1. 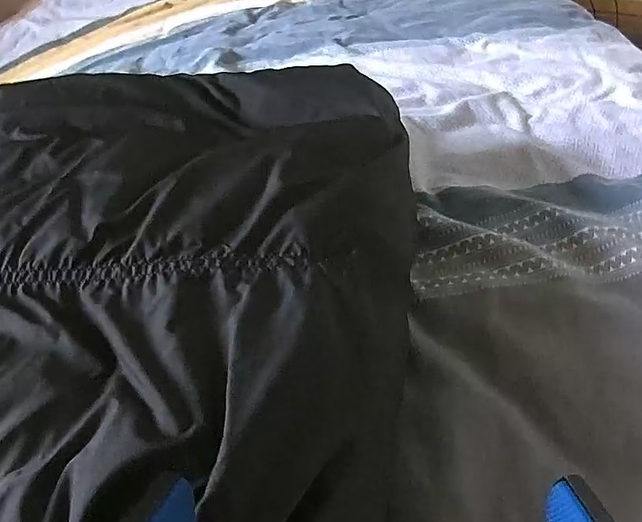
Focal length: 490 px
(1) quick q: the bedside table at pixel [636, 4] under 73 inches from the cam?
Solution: yep
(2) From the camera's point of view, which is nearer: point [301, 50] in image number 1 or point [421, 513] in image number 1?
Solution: point [421, 513] in image number 1
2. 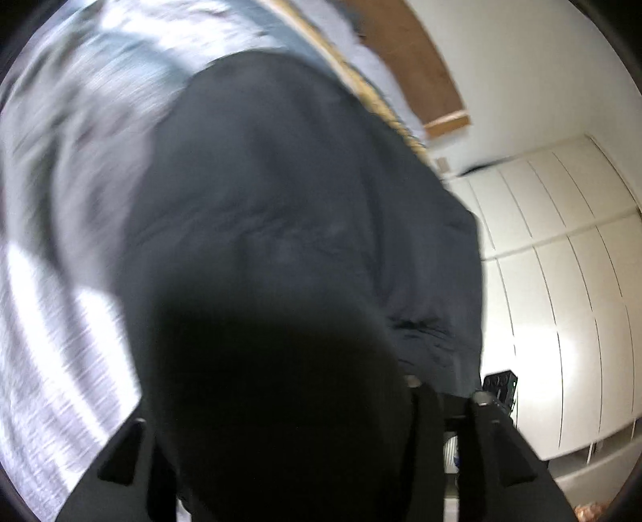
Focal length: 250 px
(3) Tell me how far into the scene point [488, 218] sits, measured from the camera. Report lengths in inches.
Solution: 55.3
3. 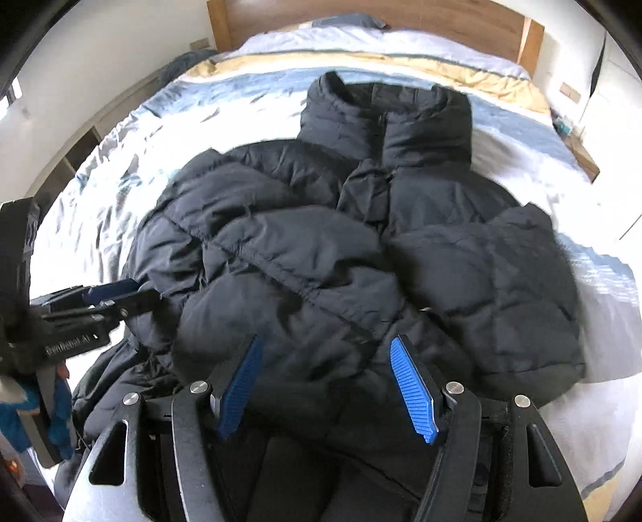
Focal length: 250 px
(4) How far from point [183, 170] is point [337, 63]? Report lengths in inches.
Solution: 30.5
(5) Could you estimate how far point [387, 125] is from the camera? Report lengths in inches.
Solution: 12.2
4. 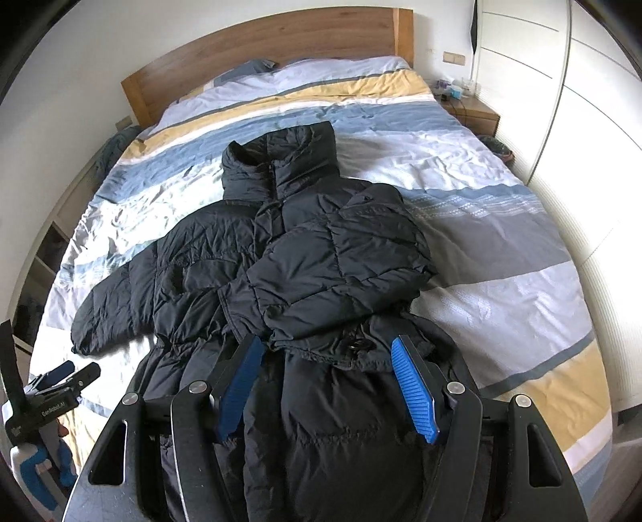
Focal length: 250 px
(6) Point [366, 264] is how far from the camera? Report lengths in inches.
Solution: 12.2
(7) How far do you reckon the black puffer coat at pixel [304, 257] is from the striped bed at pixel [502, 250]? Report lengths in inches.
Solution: 14.8
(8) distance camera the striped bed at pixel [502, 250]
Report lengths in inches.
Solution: 15.1
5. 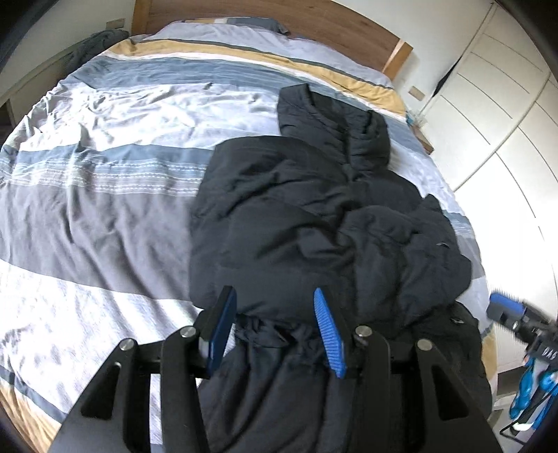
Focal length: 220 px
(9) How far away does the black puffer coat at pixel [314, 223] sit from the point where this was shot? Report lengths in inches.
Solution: 8.3
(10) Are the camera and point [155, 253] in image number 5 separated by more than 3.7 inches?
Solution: yep
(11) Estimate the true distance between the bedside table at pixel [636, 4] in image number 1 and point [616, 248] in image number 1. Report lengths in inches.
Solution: 42.8
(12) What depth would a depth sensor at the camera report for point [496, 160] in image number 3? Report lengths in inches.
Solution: 13.7
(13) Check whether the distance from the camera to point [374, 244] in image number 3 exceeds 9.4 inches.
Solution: nope
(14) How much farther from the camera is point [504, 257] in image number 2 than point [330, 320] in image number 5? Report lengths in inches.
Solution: 46.0
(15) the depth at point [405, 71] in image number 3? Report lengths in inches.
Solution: 24.0
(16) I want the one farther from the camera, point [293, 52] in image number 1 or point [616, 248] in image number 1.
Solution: point [293, 52] in image number 1
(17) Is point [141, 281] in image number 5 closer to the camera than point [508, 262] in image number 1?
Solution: yep
